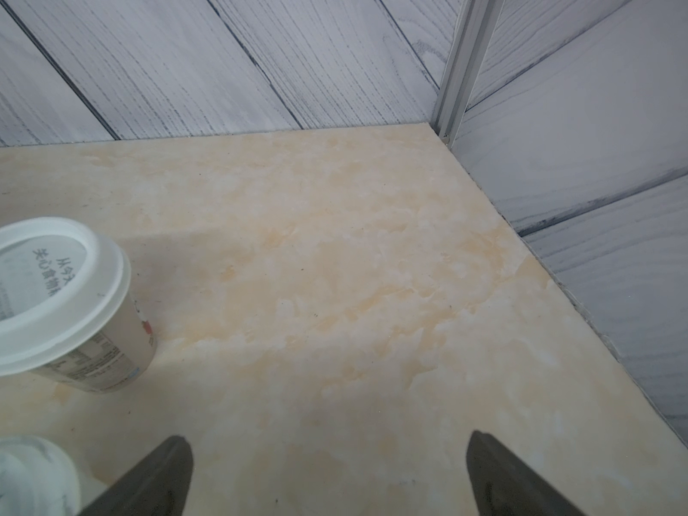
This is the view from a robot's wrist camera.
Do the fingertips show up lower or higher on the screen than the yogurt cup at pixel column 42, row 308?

lower

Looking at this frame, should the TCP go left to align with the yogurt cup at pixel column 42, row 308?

yes

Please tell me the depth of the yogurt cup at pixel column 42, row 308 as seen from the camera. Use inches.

about 4.6 in

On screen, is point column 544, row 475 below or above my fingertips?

below

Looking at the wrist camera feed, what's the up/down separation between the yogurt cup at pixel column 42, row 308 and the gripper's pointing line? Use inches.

up 0.9 in

